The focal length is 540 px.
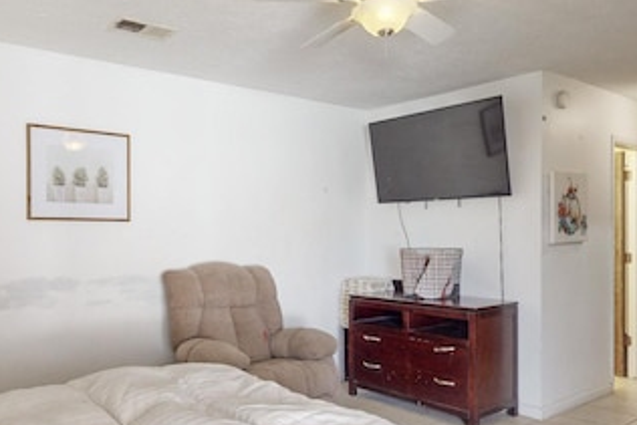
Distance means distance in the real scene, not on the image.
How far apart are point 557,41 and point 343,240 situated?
86.5 inches

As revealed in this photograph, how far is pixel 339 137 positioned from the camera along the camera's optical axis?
4.80 meters

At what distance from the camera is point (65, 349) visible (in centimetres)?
300

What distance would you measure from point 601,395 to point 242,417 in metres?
3.99

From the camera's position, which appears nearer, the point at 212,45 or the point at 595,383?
the point at 212,45

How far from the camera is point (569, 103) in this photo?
14.0 feet

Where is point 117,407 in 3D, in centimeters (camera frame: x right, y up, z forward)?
(-62, -60, 155)

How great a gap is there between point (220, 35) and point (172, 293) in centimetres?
163

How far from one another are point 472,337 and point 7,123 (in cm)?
317

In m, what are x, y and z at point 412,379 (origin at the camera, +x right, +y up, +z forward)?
(0.64, -1.22, 3.96)

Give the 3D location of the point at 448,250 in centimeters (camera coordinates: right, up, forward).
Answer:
(94, -30, 423)

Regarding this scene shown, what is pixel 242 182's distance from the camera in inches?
160

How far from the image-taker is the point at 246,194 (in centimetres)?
407

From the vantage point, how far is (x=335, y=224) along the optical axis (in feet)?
15.6

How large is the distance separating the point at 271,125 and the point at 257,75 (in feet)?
1.87

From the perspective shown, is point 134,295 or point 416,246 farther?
point 416,246

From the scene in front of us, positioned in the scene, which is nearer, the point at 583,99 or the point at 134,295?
the point at 134,295

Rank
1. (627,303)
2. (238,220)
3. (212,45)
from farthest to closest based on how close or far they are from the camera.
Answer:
(627,303)
(238,220)
(212,45)

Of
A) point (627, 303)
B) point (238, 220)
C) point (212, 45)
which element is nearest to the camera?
point (212, 45)

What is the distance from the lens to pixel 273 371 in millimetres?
3197

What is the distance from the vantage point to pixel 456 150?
422 centimetres

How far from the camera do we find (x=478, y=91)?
431 cm

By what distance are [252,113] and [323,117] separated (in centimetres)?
76
